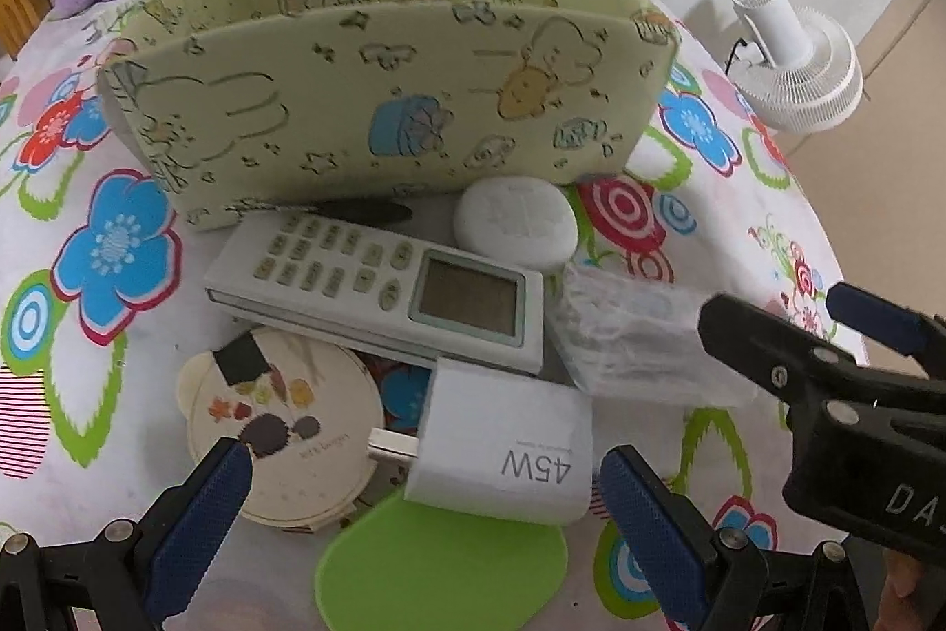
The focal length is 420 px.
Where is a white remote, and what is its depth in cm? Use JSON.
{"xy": [390, 295], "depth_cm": 14.1}
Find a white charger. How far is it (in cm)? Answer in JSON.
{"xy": [505, 444], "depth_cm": 12.1}
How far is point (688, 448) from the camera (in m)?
0.161
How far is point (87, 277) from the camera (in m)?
0.156
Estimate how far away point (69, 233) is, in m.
0.163
